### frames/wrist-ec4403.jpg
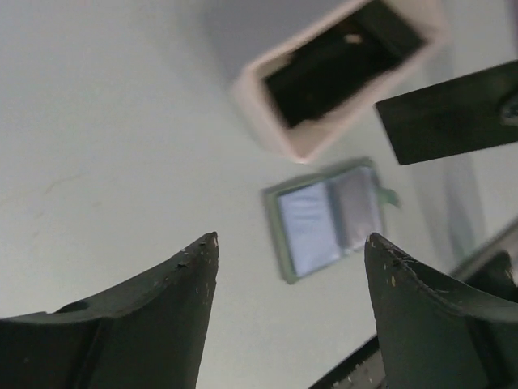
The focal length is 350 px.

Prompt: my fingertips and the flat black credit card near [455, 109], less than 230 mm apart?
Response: yep

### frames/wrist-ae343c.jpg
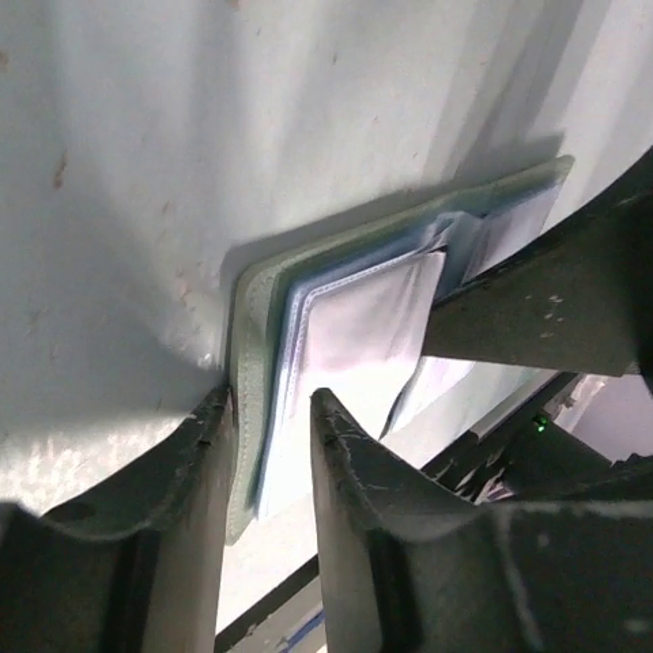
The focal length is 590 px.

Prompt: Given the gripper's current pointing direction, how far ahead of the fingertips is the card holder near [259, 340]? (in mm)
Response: about 8 mm

